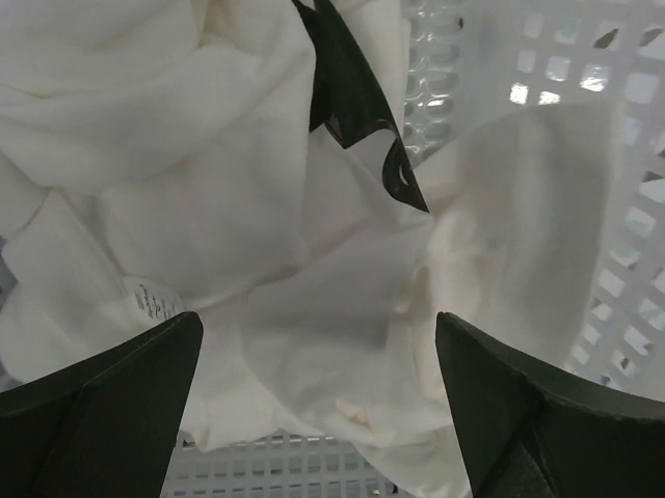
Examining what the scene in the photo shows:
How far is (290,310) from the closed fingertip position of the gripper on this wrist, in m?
0.02

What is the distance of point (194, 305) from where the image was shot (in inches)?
6.91

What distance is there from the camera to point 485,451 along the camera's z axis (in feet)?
0.33

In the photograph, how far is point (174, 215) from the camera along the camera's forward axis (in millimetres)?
153

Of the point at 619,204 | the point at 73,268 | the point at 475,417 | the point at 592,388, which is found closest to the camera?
the point at 592,388

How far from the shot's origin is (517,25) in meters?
0.15

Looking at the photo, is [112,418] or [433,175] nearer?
[112,418]

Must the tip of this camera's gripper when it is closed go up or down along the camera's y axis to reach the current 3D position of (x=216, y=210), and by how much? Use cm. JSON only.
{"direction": "up", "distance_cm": 4.0}

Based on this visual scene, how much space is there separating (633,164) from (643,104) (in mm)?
27

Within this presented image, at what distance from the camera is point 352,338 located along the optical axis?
0.550ft

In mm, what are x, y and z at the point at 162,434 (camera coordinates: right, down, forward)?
(-50, 52, 114)

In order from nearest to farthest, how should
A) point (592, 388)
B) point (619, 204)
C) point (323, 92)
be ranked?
point (592, 388)
point (323, 92)
point (619, 204)

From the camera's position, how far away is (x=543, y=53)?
5.96 inches

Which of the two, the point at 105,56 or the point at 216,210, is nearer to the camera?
the point at 105,56

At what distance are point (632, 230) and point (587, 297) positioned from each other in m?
0.07

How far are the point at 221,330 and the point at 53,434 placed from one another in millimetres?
107

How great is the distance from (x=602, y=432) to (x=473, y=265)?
0.402 feet

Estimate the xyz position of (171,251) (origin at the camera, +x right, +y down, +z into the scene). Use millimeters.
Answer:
(-66, 0, 160)

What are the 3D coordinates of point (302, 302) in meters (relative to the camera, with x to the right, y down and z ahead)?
(-0.015, 0.020, 0.164)

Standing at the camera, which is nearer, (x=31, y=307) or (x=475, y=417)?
(x=475, y=417)

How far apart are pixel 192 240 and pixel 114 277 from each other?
0.04 metres

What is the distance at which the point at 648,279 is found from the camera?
22.0 cm

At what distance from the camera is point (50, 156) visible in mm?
134

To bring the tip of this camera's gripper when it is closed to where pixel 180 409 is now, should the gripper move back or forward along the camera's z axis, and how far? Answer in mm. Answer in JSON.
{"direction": "back", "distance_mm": 20}

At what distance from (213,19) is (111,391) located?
0.373ft

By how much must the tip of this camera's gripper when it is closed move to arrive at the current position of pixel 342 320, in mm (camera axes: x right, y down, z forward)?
(9, 3, 18)

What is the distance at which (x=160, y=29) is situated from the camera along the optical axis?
0.12m
